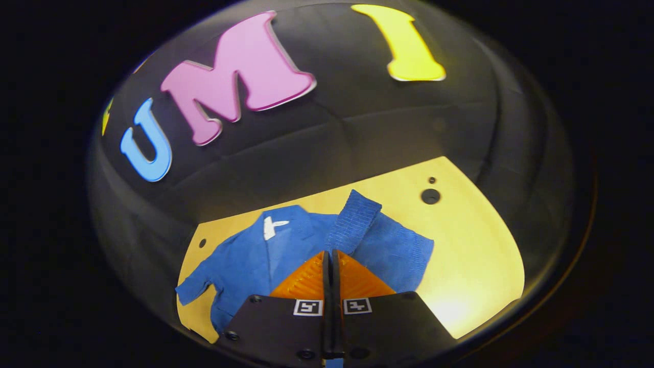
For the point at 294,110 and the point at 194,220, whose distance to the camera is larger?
point at 194,220
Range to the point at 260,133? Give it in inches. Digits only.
13.4
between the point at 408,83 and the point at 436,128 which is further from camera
point at 436,128
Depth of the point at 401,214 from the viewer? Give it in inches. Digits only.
14.1
